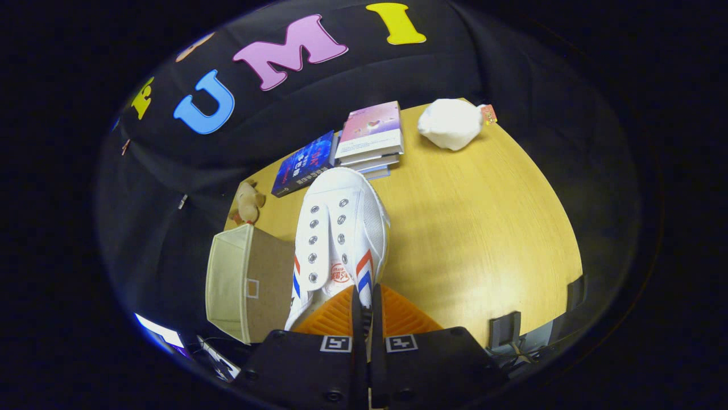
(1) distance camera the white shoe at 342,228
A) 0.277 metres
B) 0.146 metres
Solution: B
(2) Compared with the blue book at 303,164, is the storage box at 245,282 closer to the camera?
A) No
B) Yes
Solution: B
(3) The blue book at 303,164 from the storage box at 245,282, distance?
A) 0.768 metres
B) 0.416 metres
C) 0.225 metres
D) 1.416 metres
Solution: B
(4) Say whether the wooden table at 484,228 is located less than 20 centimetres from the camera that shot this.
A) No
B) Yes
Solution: A
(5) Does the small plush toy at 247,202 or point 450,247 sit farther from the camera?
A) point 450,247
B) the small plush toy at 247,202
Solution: B
